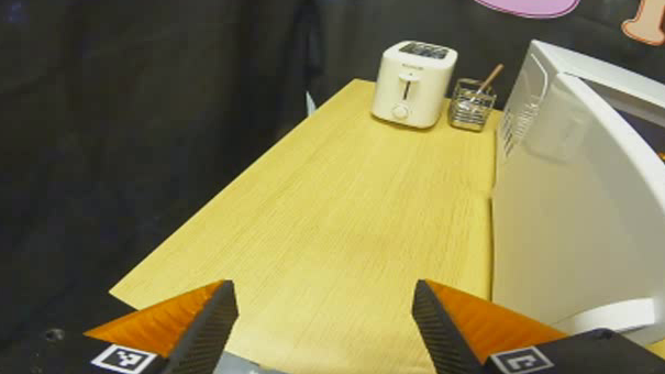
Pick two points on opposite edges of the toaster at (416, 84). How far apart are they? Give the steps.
Physical size ≈ 12.1 cm
Edge pixels: (377, 75), (445, 91)
Size in pixels = √((445 - 377)² + (91 - 75)²) = 70 px
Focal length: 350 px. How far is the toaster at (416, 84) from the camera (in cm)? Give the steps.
Distance from the camera = focal length · physical size / size in pixels = 350 · 12.1 / 70 = 60.5 cm
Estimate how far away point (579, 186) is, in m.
0.221
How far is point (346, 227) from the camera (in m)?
0.409
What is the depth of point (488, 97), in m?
0.623
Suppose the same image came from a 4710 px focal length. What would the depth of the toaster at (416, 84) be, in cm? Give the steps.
Distance from the camera = focal length · physical size / size in pixels = 4710 · 12.1 / 70 = 814.2 cm
